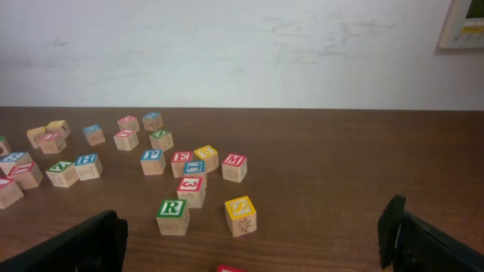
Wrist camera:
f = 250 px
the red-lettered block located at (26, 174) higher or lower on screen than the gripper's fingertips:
higher
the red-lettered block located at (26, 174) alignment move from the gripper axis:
336 millimetres to the left / 142 millimetres down
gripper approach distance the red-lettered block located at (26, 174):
246 millimetres
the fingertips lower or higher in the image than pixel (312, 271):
higher
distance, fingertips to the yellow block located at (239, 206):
206 millimetres
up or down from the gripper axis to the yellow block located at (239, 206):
down
